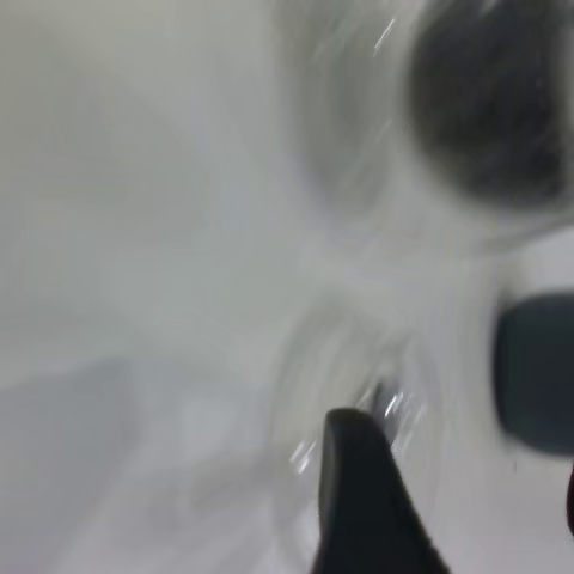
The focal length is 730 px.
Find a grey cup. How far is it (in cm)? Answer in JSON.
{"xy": [536, 371], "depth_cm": 38.6}
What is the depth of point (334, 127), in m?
0.24
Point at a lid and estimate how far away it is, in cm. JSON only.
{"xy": [353, 371], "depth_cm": 25.9}
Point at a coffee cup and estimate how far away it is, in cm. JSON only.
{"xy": [490, 108], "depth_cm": 20.3}
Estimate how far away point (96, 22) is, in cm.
15.4
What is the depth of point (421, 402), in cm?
31.4
